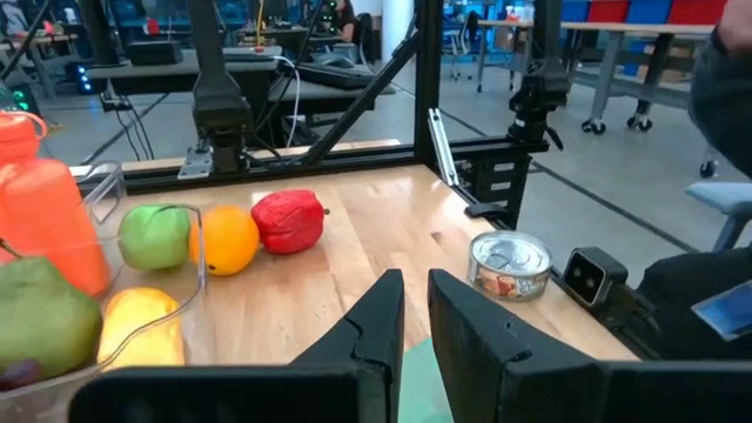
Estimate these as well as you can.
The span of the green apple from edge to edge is 2.8 inches.
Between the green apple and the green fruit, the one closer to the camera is the green fruit.
